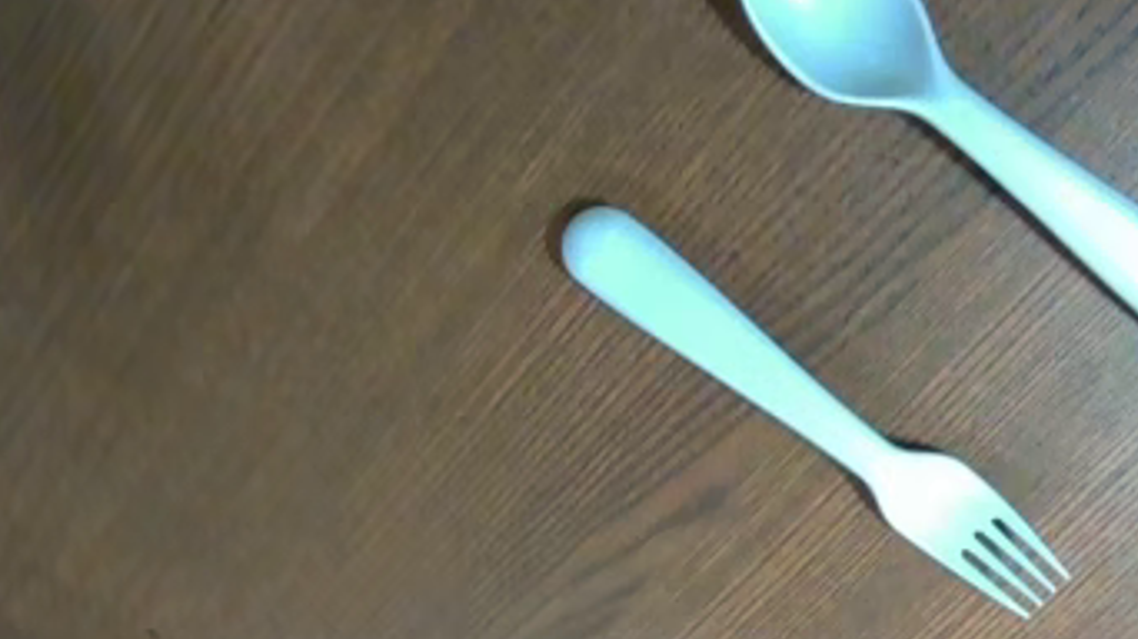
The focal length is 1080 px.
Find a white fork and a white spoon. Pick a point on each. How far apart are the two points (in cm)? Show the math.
White fork: pixel (936, 497), depth ≈ 29.2 cm
White spoon: pixel (833, 4), depth ≈ 25.7 cm
Difference in the image plane ≈ 12.6 cm
Depth difference = 29.2 - 25.7 = 3.5 cm
Total distance = √(difference in the image plane² + depth difference²) = √(12.6² + 3.5²) = 13.1 cm
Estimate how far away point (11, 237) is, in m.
0.30
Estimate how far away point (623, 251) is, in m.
0.28
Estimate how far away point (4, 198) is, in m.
0.30
